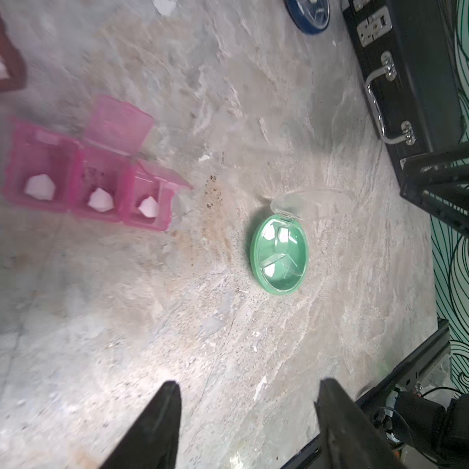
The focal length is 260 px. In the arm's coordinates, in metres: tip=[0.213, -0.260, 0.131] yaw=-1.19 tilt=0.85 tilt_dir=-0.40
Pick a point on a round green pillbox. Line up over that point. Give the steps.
Round green pillbox: at (278, 254)
Where the gripper would land: (144, 326)
Offset right in the image ≈ 0.118 m
Offset up in the image ≈ 0.051 m
Image right, in the arm's axes = (cos(yaw), sin(yaw)) = (cos(-1.19), sin(-1.19)) = (0.372, -0.928)
Image up, in the arm's axes = (-sin(yaw), cos(yaw)) = (0.928, 0.372)
Move = offset right * image right + offset up * image up = 0.118 * (0.372, -0.928) + 0.051 * (0.928, 0.372) = (0.091, -0.091) m
New position = tip + move = (0.213, -0.260) + (0.091, -0.091) = (0.304, -0.351) m
Length of the move = sqrt(0.091^2 + (-0.091)^2) = 0.129 m
Lined up already (within 0.02 m)? 0.129 >= 0.02, so no
